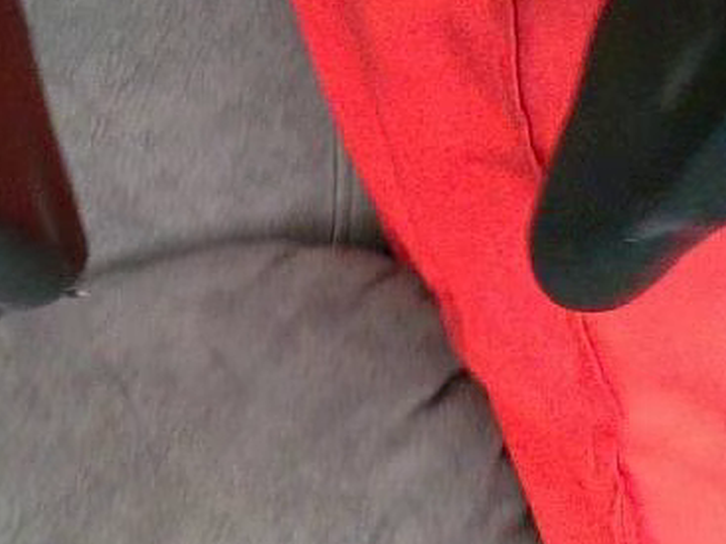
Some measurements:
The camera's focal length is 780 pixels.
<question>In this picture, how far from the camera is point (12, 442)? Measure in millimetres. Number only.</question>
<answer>200</answer>
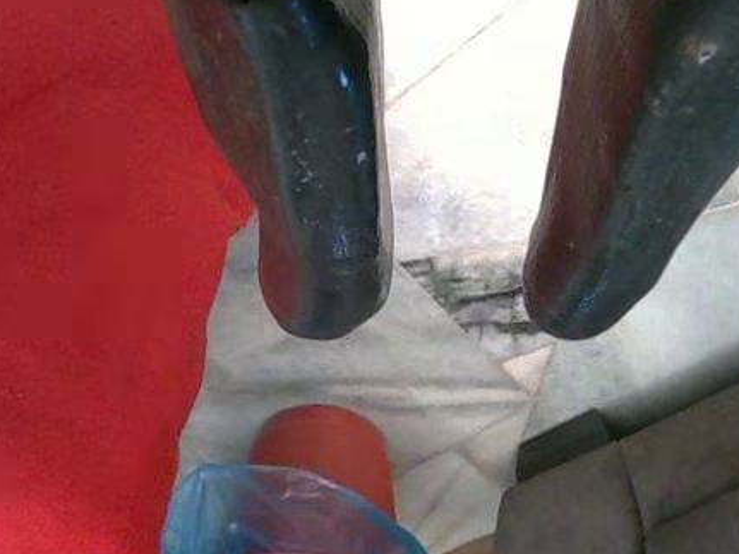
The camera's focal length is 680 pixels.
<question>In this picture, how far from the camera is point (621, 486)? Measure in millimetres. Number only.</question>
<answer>736</answer>
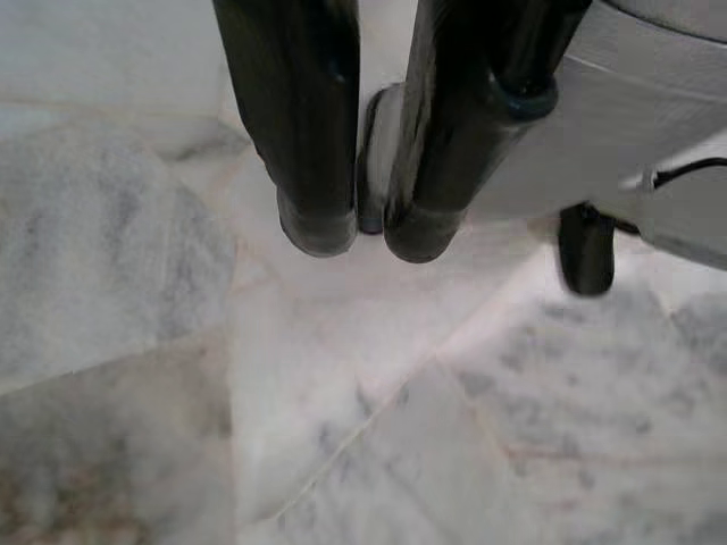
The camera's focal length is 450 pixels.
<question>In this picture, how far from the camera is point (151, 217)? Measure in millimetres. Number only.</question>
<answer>586</answer>
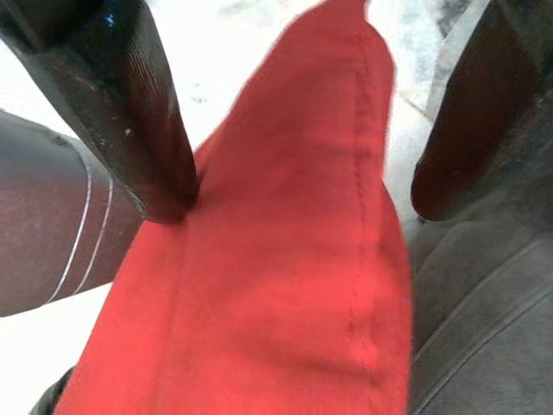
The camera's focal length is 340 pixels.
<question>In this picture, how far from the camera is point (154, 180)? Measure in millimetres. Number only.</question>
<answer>72</answer>
